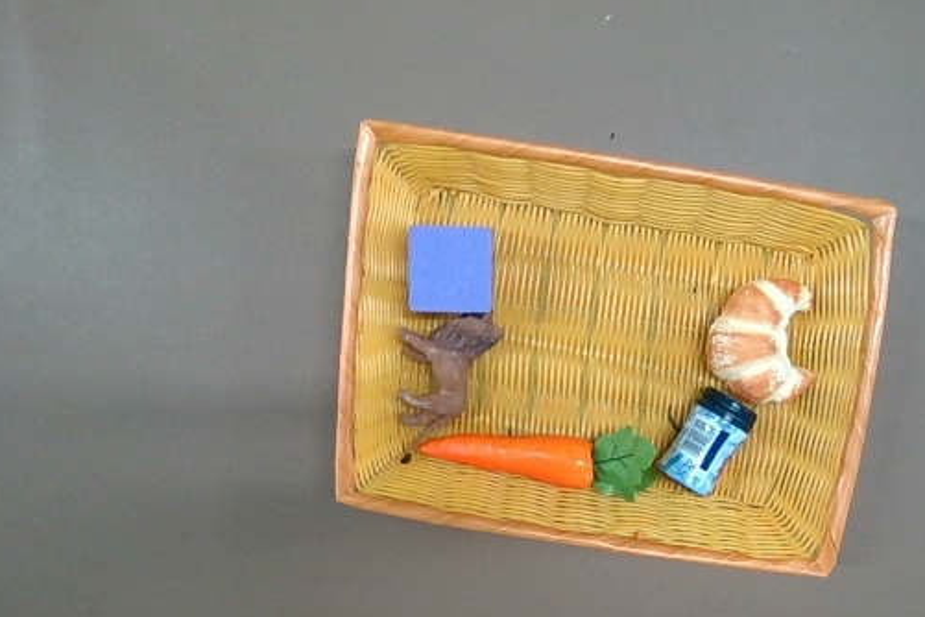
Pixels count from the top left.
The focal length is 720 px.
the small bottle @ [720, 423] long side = 8 cm.
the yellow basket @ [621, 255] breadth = 40 cm.
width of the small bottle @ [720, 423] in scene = 4 cm.
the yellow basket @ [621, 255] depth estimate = 58 cm.
